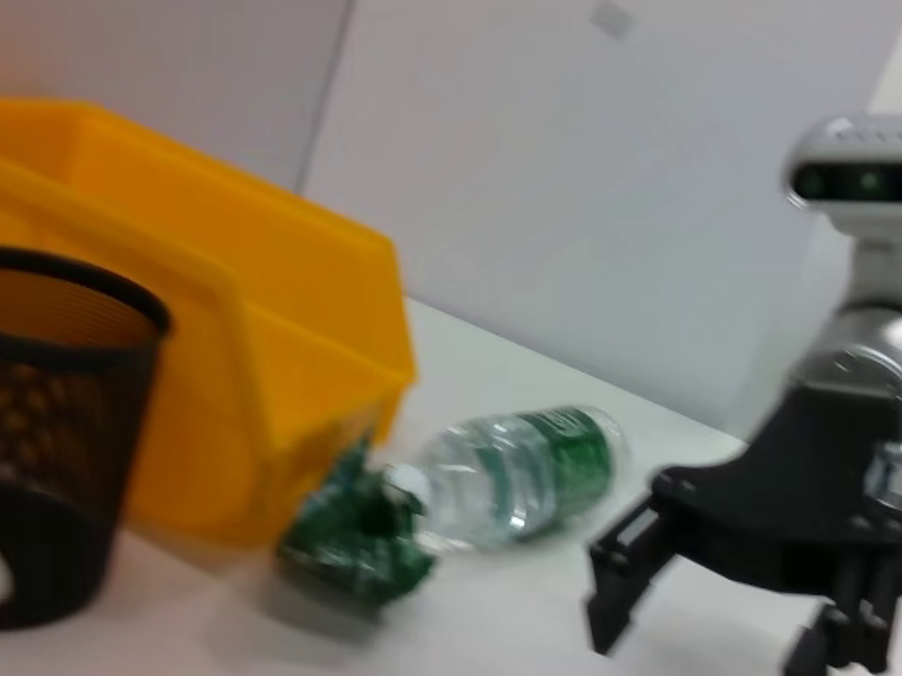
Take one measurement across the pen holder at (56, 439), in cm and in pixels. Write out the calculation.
Actual span ≈ 12.2 cm
Edge pixels: (82, 265), (82, 607)
Span in the image = 607 − 265 = 342 px
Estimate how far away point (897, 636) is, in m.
0.587
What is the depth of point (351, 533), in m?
0.405
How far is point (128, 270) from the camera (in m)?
0.391
